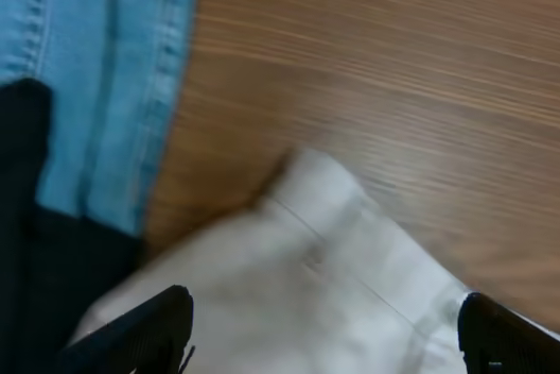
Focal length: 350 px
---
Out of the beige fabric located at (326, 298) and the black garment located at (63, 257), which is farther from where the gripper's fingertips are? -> the black garment
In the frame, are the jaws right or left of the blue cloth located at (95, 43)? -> right
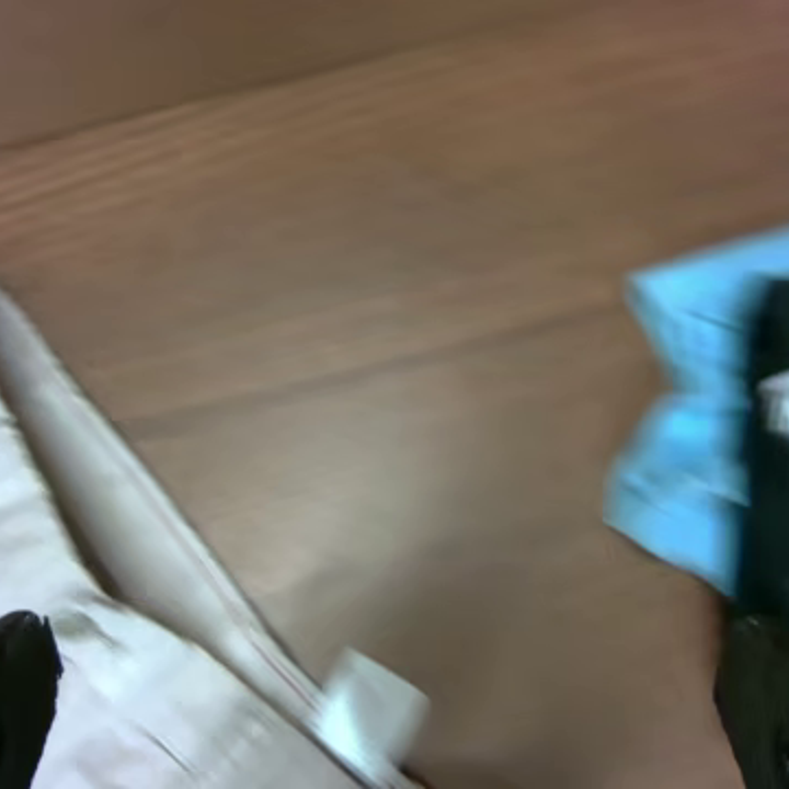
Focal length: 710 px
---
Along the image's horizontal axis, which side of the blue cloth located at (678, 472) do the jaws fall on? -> left
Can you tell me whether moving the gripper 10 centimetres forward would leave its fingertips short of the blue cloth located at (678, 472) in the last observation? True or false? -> true
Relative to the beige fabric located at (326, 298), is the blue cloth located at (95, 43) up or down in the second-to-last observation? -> up
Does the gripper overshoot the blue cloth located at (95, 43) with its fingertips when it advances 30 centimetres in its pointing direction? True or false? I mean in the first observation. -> true
